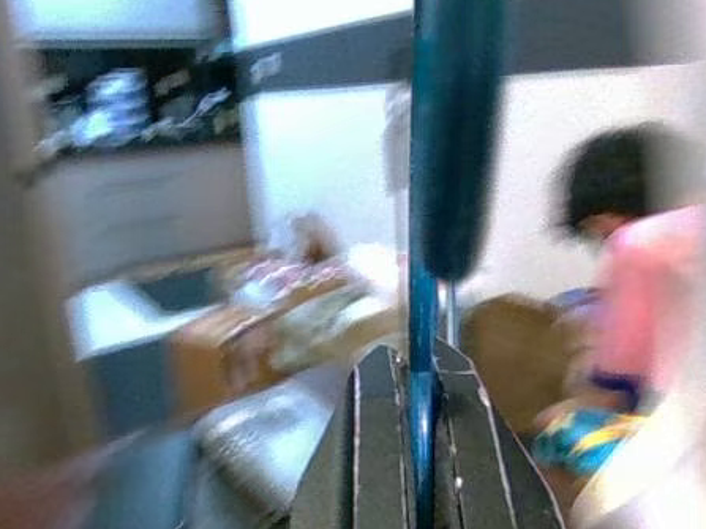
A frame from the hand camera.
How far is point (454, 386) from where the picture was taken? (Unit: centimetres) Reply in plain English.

I'd estimate 8.6 cm.

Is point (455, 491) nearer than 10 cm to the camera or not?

yes

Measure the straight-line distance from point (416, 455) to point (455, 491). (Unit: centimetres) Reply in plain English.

I get 0.7 cm.

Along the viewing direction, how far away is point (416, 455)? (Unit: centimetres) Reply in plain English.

7.7 cm, roughly.

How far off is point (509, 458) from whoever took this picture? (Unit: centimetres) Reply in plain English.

That's 7.9 cm.

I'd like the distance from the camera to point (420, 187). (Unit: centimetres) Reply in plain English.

It's about 6.9 cm away.

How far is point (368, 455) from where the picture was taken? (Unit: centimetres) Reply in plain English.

I'd estimate 7.4 cm.

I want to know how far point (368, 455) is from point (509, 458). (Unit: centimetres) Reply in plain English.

Close to 1.8 cm.

